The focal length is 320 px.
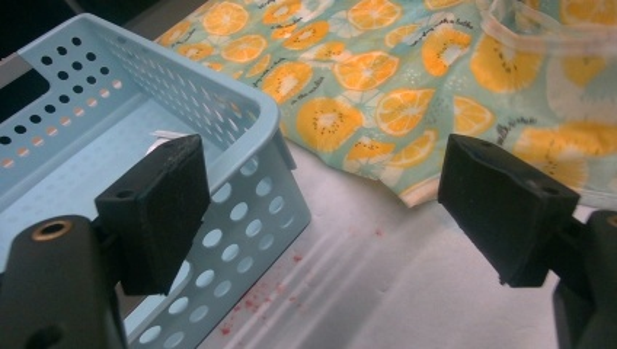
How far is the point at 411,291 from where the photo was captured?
144mm

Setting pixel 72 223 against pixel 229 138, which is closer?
pixel 72 223

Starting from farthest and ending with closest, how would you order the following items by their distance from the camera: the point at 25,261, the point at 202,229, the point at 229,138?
1. the point at 229,138
2. the point at 202,229
3. the point at 25,261

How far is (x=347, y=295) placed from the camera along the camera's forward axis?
15.1 cm

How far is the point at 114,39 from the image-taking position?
249 millimetres

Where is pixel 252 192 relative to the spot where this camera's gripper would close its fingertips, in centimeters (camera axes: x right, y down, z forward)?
(-2.8, 1.2, 2.3)

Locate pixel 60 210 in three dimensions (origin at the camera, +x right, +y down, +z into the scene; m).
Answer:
(-0.203, 0.029, 0.255)

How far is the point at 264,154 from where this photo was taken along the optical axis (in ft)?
0.408

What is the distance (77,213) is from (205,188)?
0.213 metres

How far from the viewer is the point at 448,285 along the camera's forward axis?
14.1cm

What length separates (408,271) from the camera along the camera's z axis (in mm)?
149

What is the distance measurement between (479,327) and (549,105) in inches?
4.65

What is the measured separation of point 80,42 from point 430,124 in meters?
0.311

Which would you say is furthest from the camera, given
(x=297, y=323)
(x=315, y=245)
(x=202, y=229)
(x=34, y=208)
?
(x=34, y=208)

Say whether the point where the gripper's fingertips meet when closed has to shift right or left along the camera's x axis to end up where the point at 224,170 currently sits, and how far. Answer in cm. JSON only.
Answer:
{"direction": "left", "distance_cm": 3.2}

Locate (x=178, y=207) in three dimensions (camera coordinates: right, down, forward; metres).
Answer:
(-0.033, 0.008, 0.080)

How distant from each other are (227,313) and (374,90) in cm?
17.2

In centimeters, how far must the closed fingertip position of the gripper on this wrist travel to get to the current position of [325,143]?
10.1

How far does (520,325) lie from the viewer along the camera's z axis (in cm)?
12.5

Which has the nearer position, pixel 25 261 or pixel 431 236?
pixel 25 261

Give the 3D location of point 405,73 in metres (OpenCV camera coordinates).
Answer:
(0.070, -0.074, 0.229)

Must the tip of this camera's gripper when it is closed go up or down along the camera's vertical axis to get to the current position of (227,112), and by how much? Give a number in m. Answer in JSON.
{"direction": "up", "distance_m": 0.027}

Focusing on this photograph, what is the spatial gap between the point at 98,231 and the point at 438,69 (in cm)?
22.3

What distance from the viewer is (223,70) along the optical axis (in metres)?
0.295

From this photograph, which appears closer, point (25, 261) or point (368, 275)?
point (25, 261)

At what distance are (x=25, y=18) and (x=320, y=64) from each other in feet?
5.171

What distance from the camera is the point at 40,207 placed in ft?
0.870
